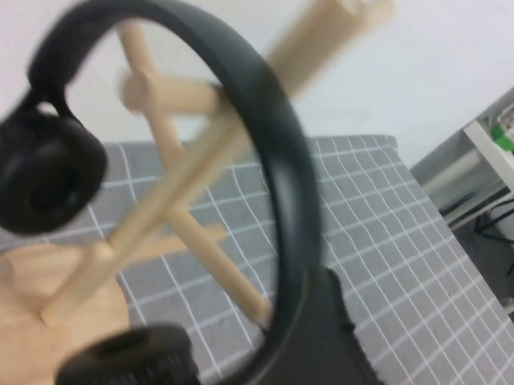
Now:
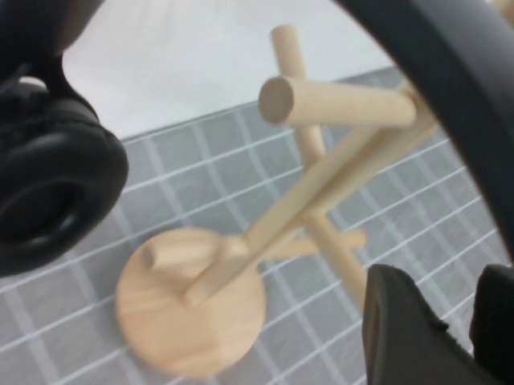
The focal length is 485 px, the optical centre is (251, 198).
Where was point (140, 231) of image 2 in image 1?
[1, 247]
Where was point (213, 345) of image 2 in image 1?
hidden
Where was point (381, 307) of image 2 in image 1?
on the gripper
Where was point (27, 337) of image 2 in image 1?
out of view
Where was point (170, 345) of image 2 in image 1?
[18, 363]
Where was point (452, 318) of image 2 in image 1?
hidden
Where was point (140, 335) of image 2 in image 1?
out of view
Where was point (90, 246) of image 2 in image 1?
out of view
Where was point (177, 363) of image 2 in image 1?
[22, 384]
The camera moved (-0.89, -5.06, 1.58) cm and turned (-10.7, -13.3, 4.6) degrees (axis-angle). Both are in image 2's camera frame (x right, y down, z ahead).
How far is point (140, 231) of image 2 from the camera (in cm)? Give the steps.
Match in image 1: (1, 247)
Lens distortion: small
Without the rotation = (1, 247) rotated by (10.7, 13.3, -4.6) degrees = (132, 169)
Disparity in y = 169 - 231 = -62 px
Pixels from centre = 169 - 198 = -29 px
Depth = (focal length × move down - pixels from centre × move ahead) / disparity = (485 × (-5.06) - (-29) × 1.58) / (-62) = (-2454.1 - (-45.82)) / (-62) = -2408.28 / (-62) = 38.8 cm
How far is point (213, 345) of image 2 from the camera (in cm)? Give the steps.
Match in image 1: hidden, so can't triangulate
Estimated depth ≈ 35.3 cm
